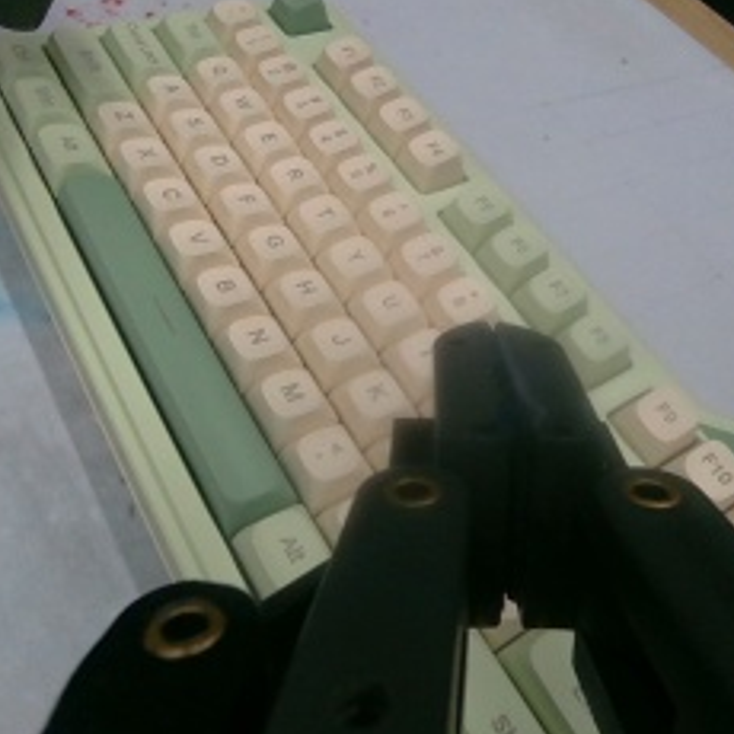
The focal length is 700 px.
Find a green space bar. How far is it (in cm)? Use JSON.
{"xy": [231, 464], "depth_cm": 15.8}
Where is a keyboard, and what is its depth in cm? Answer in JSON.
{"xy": [266, 224], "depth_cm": 20.1}
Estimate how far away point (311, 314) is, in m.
0.188
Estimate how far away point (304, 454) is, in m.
0.162
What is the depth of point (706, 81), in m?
0.394
